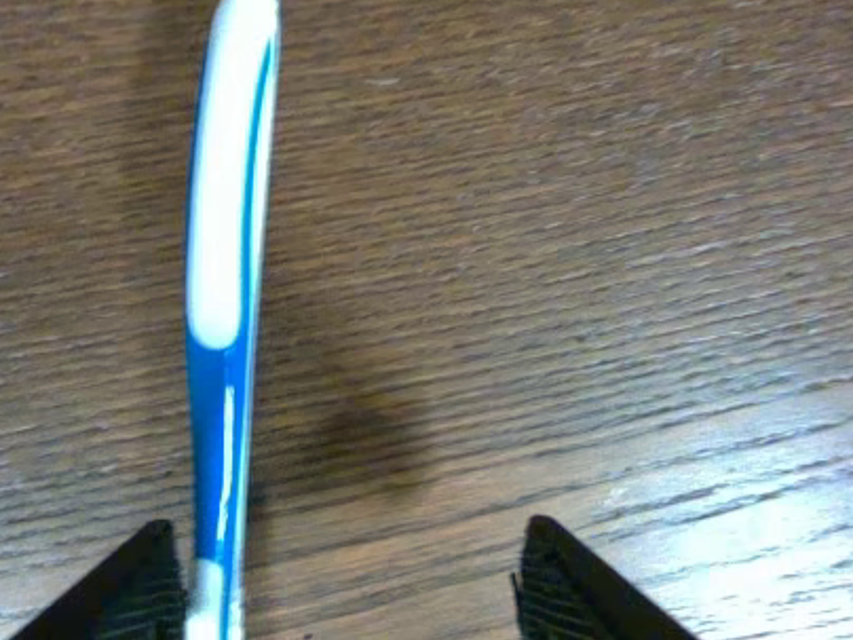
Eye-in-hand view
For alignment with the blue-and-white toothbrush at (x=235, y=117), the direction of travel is left.
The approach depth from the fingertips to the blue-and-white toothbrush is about 23 mm.
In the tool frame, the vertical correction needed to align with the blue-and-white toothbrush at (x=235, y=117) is 55 mm up.
